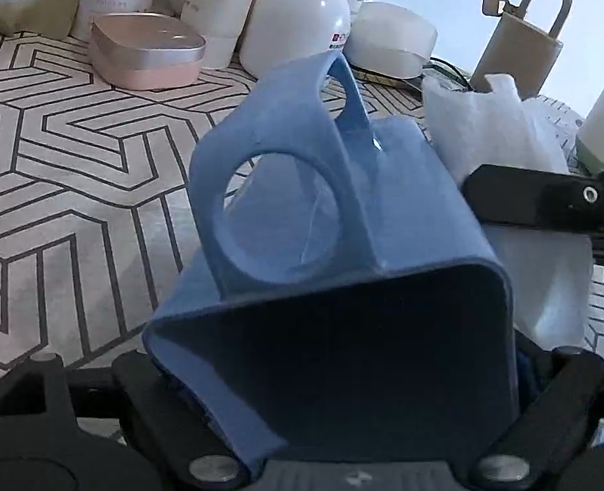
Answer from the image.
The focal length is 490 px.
**whats closer to the camera the surface at (111, 263) or the surface at (24, 319)
Answer in a sentence.**
From the camera's viewpoint, the closer of the surface at (111, 263) and the surface at (24, 319) is the surface at (24, 319).

**How much distance lies between the surface at (133, 160) and the surface at (564, 83), point to point? A rough figure will do. Answer in a sentence.**
Measured point to point, the surface at (133, 160) and the surface at (564, 83) are 711 mm apart.

**What's farther from the viewpoint: the surface at (64, 178) or the surface at (564, 83)? Answer in a sentence.**
For the surface at (64, 178) versus the surface at (564, 83), the deeper object is the surface at (564, 83).

**In this picture, how far from the camera is the surface at (458, 60)? A rough figure will do. Answer in a sentence.**
The distance between the camera and the surface at (458, 60) comes out to 582 mm.

**Find the distance between the surface at (133, 160) and the camera. A rough figure will do. Answer in a sentence.**
The z-distance from the camera to the surface at (133, 160) is 224 mm.

**The surface at (235, 48) is how far from the camera? A rough figure will do. Answer in a sentence.**
Looking through the camera, the surface at (235, 48) is about 357 mm away.

**Q: distance between the surface at (235, 48) and the surface at (24, 319)? A rough figure will do. Answer in a sentence.**
distance from the surface at (235, 48) to the surface at (24, 319) is roughly 281 mm

**Give an estimate of the distance between the surface at (64, 178) and the surface at (458, 60). A rough figure will do. Answer in a sentence.**
The actual distance between the surface at (64, 178) and the surface at (458, 60) is close to 534 mm.

